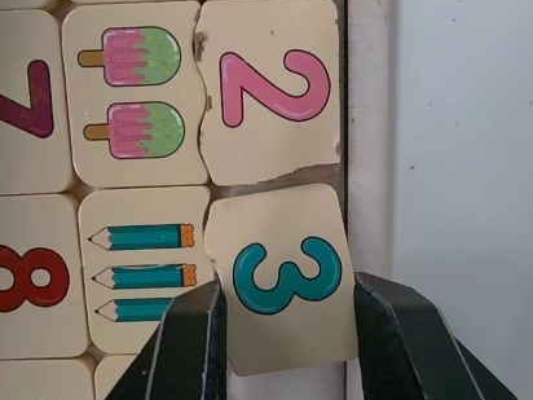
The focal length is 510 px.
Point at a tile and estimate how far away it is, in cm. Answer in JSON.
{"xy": [268, 51], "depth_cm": 10.1}
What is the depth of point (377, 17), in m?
0.104
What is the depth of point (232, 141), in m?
0.104
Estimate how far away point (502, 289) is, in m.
0.119
